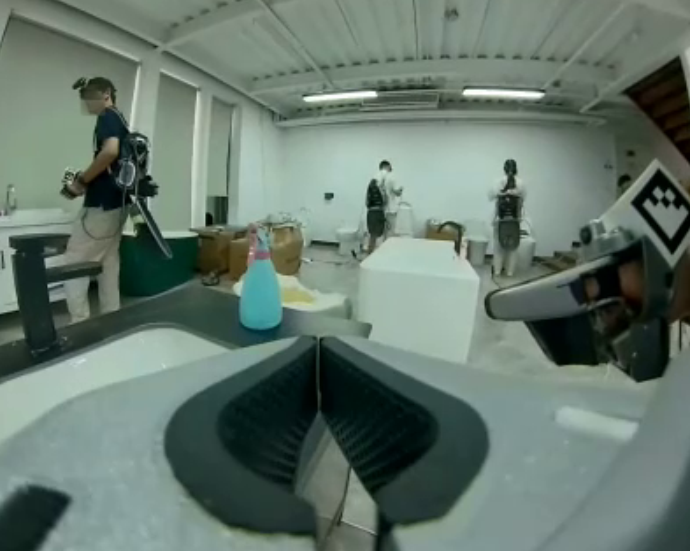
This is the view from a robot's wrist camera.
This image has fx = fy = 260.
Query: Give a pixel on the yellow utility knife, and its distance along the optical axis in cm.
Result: Not visible.
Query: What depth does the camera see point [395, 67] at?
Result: 284 cm.
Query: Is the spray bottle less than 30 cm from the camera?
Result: No.
